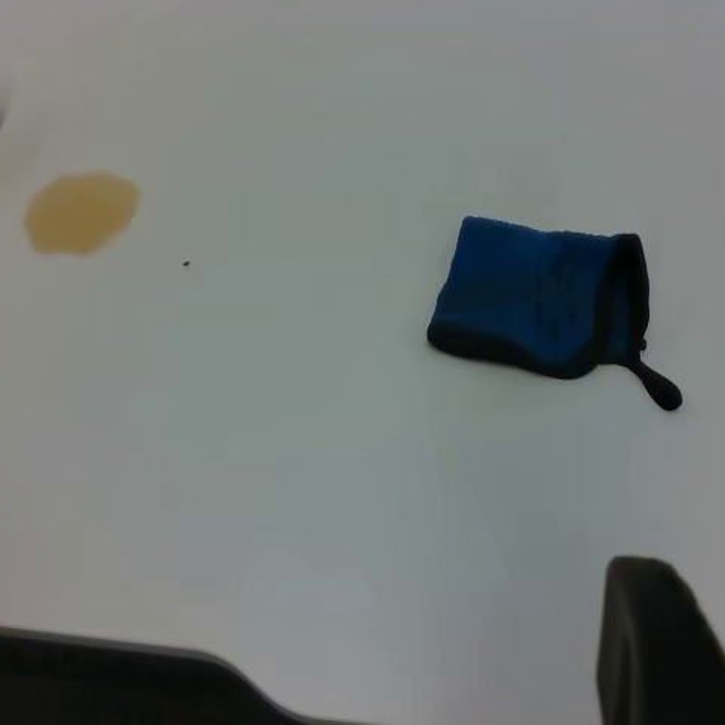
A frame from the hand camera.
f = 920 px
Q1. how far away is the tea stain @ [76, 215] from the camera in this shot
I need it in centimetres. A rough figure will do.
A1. 62

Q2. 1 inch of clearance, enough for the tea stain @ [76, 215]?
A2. no

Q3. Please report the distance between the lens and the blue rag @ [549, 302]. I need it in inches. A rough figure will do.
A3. 23

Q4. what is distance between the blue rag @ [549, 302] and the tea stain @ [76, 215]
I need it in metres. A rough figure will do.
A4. 0.32

